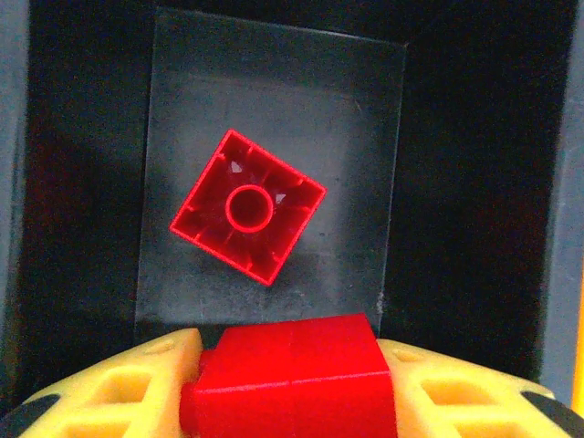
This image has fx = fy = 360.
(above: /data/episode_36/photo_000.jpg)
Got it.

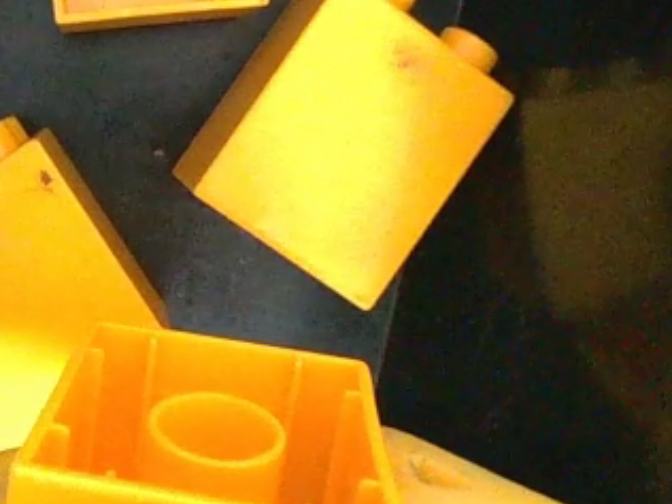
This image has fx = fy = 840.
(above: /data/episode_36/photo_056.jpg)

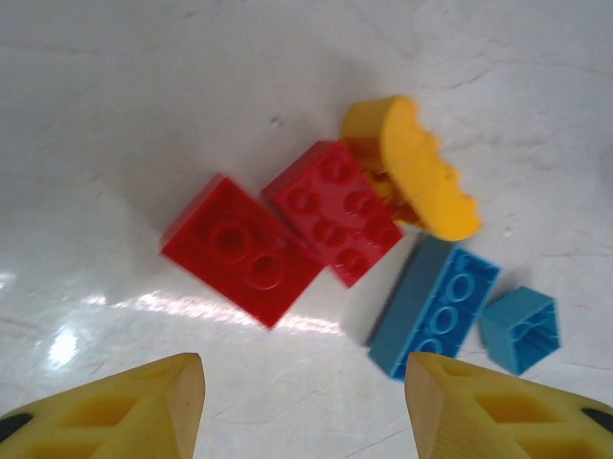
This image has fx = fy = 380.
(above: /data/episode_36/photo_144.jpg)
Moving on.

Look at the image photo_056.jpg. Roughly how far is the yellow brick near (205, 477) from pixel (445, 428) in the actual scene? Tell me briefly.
About 7.1 cm apart.
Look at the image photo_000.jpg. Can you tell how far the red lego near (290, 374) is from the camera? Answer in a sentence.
I'd say 6.7 cm.
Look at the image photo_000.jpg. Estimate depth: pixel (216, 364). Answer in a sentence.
I'd say 7.4 cm.
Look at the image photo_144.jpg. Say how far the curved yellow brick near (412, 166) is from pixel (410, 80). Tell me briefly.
Estimated: 5.0 cm.
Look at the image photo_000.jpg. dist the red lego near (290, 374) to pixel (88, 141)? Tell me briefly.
Best guess: 7.0 cm.
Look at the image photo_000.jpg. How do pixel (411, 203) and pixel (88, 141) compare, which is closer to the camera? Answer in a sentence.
Pixel (88, 141) is nearer.
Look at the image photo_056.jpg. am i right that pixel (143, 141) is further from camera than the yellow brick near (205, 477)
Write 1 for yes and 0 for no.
1
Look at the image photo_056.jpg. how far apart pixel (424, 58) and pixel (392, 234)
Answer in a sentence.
I get 2.6 cm.
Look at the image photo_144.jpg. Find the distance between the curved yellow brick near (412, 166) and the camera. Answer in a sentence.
It's roughly 12.9 cm from the lens.
